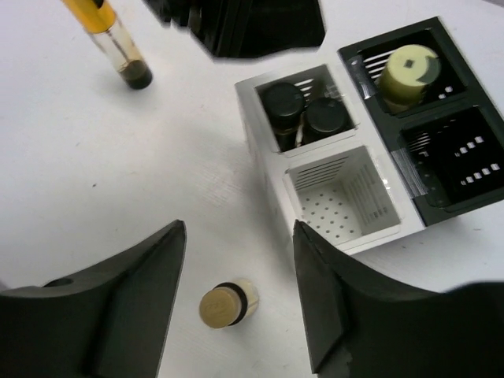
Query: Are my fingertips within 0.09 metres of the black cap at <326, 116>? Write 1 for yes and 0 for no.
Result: 0
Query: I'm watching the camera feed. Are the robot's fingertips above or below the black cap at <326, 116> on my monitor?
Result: below
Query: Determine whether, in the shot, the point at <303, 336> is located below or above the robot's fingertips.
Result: below
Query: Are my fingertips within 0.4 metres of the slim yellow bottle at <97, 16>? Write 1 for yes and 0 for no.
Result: 1
